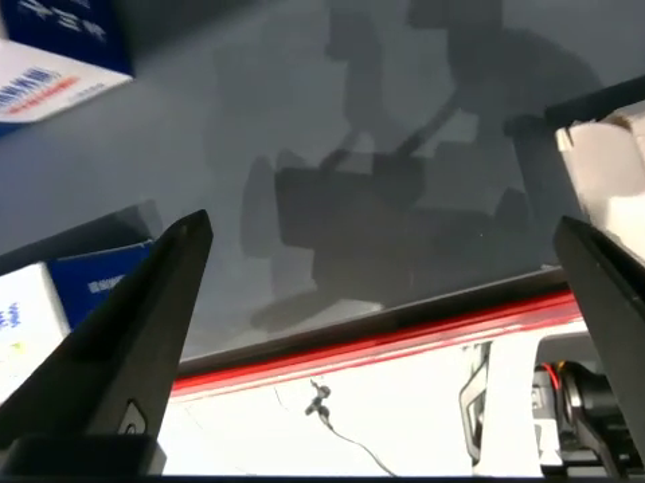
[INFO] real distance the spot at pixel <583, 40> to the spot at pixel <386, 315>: 0.12 meters
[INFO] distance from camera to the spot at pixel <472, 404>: 0.86 meters
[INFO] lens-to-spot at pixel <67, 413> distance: 0.07 meters
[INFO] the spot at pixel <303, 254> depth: 0.18 meters
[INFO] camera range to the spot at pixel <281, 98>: 0.18 meters
